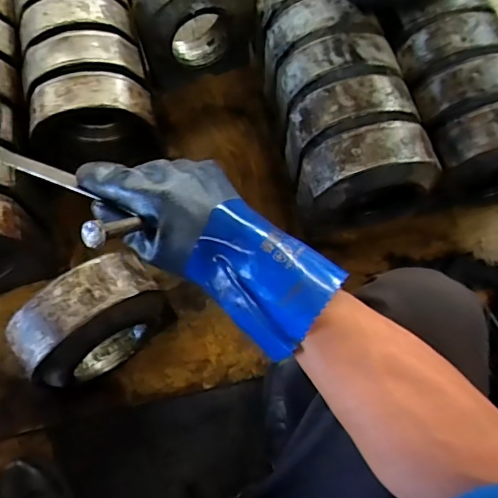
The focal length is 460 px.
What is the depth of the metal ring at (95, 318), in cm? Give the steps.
Opposite edges: (20, 365), (154, 280)
True span: about 24.5 cm
Span in pixels = sqrt((154 - 20)^2 + (365 - 280)^2) = 159 px
Depth = focal length * true span / span in pixels = 460 * 24.5 / 159 = 70.9 cm
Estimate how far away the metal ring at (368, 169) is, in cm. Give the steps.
Opposite edges: (296, 197), (437, 157)
True span: about 26.0 cm
Span in pixels = sqrt((437 - 296)^2 + (197 - 157)^2) = 147 px
Depth = focal length * true span / span in pixels = 460 * 26.0 / 147 = 81.4 cm
